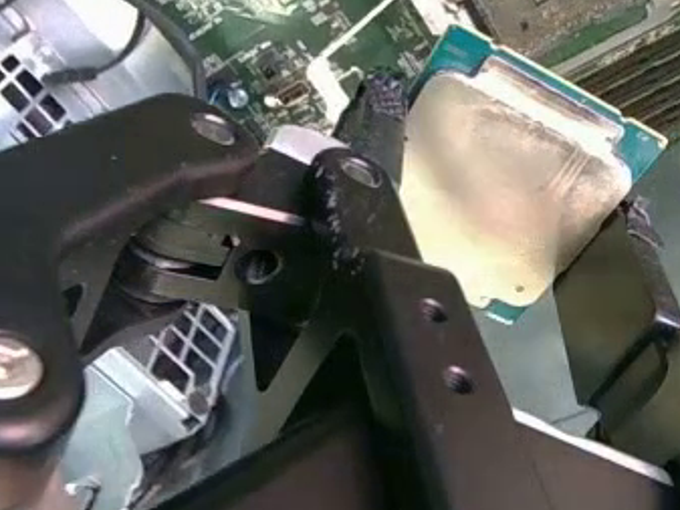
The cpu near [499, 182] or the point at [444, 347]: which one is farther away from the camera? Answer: the cpu near [499, 182]
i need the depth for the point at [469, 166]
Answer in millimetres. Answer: 139 millimetres
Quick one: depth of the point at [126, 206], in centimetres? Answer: 8.8 centimetres
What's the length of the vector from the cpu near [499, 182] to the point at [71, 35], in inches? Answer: 10.3 inches
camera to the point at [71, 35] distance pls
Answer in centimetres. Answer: 34.8 centimetres
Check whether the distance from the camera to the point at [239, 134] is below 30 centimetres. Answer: yes
